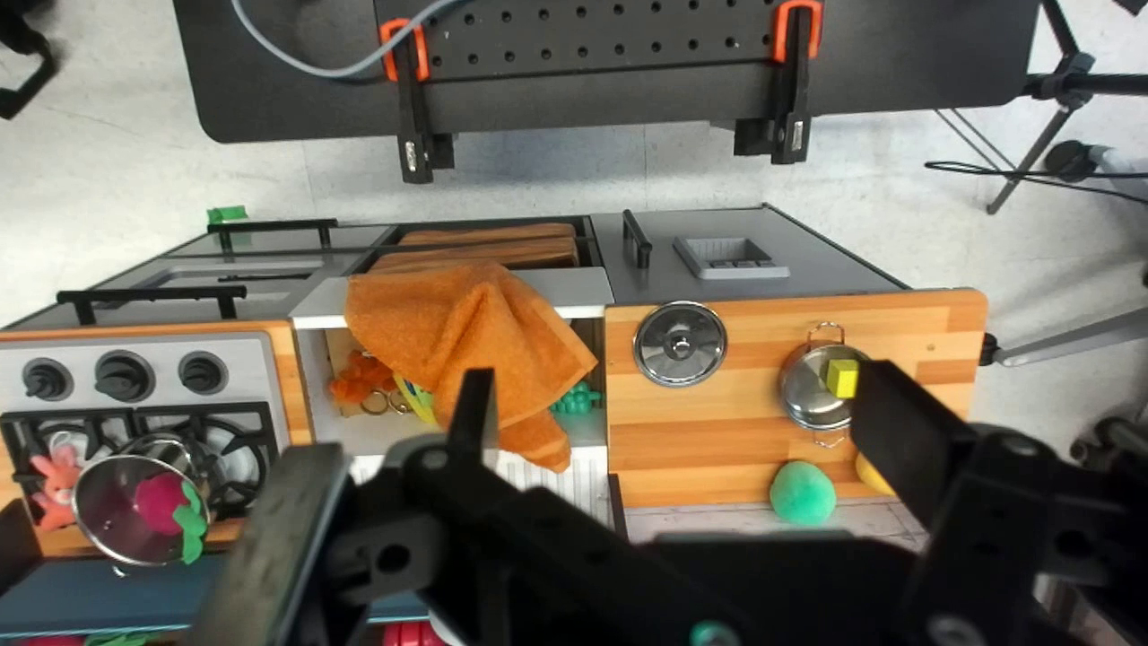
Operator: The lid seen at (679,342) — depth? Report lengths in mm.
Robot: 719 mm.
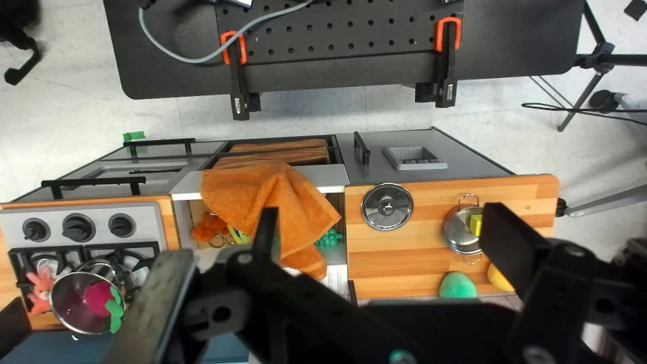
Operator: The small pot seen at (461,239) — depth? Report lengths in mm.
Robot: 752 mm.
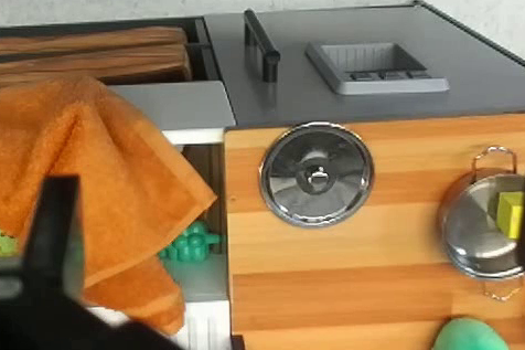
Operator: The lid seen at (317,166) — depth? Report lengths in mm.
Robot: 726 mm.
